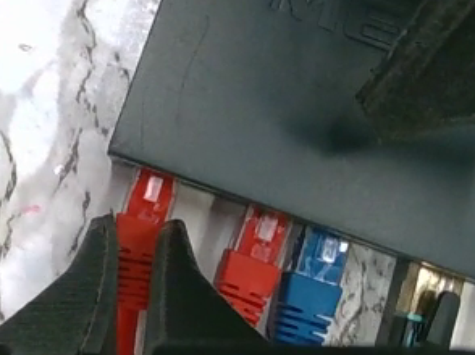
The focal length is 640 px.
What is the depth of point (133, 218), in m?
0.144
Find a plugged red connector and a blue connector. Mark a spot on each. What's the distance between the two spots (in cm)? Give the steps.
Plugged red connector: pixel (249, 268), depth: about 14.8 cm
Blue connector: pixel (309, 288), depth: about 14.9 cm
Offset in the image plane: about 1.5 cm
Depth offset = 14.9 - 14.8 = 0.1 cm
Distance = sqrt(offset in the image plane^2 + depth offset^2) = sqrt(1.5^2 + 0.1^2) = 1.5 cm
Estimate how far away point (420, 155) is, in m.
0.142
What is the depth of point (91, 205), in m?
0.166
